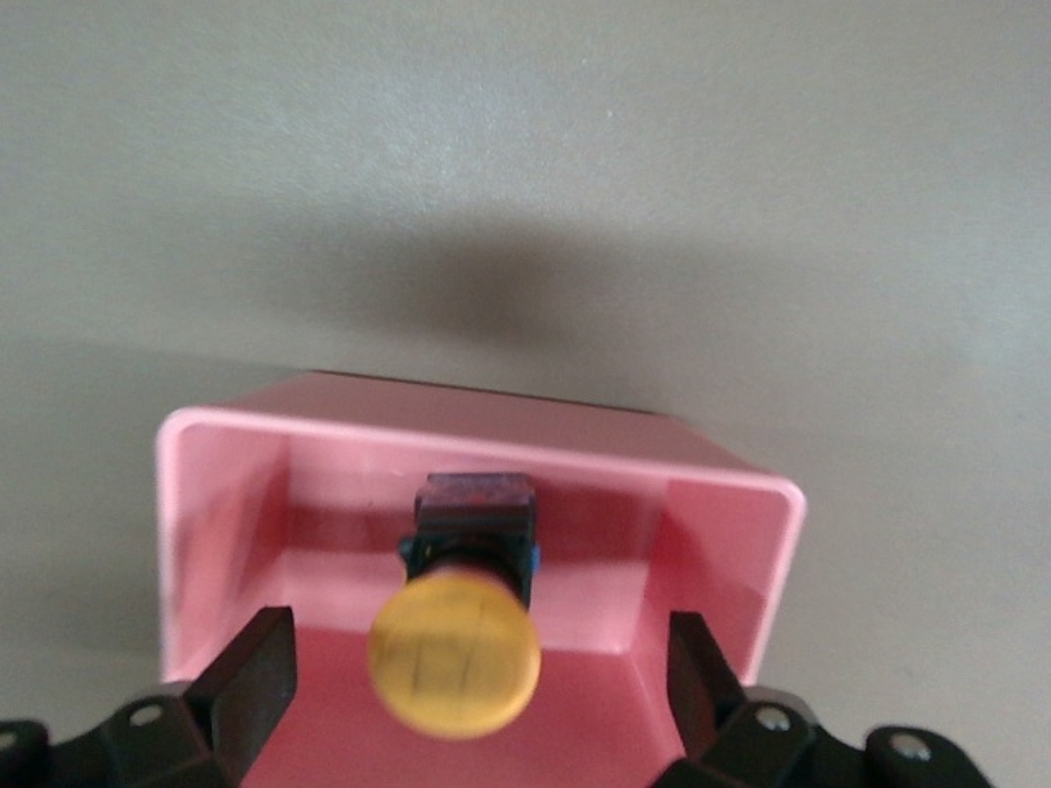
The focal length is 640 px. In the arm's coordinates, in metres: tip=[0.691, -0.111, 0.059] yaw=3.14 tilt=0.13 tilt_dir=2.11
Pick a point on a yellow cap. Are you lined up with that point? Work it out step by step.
Yellow cap: at (454, 644)
Spot straight below the gripper: (487, 627)
Error right in the image ~ -0.008 m
Error up in the image ~ 0.013 m, after correcting for the viewing angle (in raw pixels, the point is below the landing spot)
Image right, in the arm's axes = (cos(yaw), sin(yaw)) = (cos(3.14), sin(3.14)) = (-1.000, 0.002)
Image up, in the arm's axes = (-sin(yaw), cos(yaw)) = (-0.002, -1.000)
Move = error right * image right + error up * image up = -0.008 * (-1.000, 0.002) + 0.013 * (-0.002, -1.000) = (0.008, -0.013) m
Target = tip + move = (0.691, -0.111) + (0.008, -0.013) = (0.699, -0.124) m
Length of the move = sqrt(0.008**2 + (-0.013)**2) = 0.015 m
Lined up (within 0.02 m)? 0.015 < 0.02, so yes
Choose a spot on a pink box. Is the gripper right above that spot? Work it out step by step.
Pink box: at (289, 483)
Spot straight below the gripper: (487, 627)
Error right in the image ~ -0.065 m
Error up in the image ~ 0.020 m
Image right, in the arm's axes = (cos(yaw), sin(yaw)) = (cos(3.14), sin(3.14)) = (-1.000, 0.002)
Image up, in the arm's axes = (-sin(yaw), cos(yaw)) = (-0.002, -1.000)
Move = error right * image right + error up * image up = -0.065 * (-1.000, 0.002) + 0.020 * (-0.002, -1.000) = (0.065, -0.020) m
Target = tip + move = (0.691, -0.111) + (0.065, -0.020) = (0.756, -0.131) m
Length of the move = sqrt(0.065**2 + (-0.020)**2) = 0.068 m
Lined up (within 0.02 m)? 0.068 >= 0.02, so no
